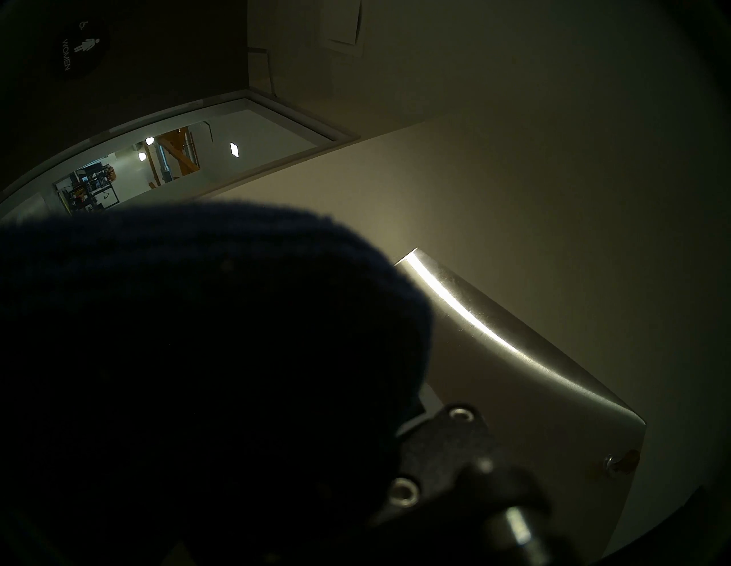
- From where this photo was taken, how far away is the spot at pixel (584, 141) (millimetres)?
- Roughly 812 mm
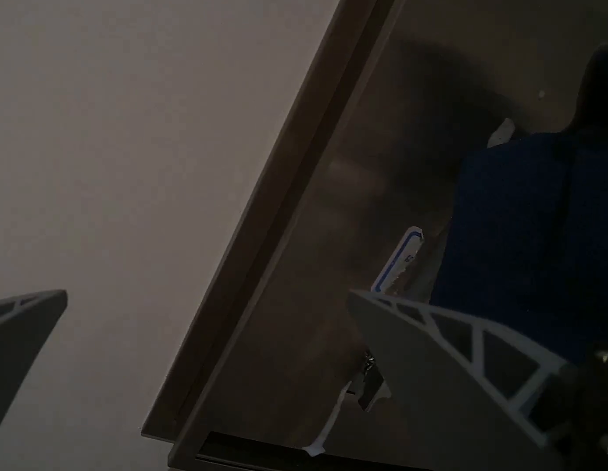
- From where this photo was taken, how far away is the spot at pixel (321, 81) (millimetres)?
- Roughly 306 mm
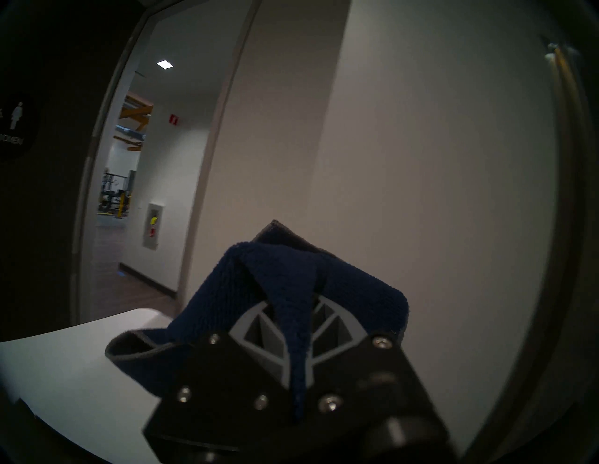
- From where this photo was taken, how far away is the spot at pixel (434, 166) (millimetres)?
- Roughly 235 mm
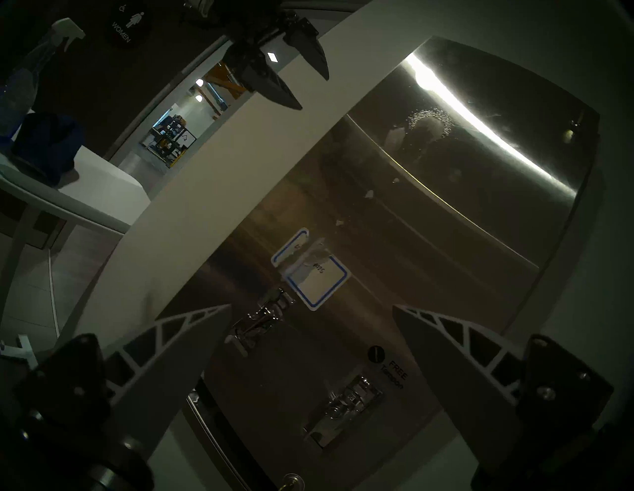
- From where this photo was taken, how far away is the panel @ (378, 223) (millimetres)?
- Roughly 263 mm
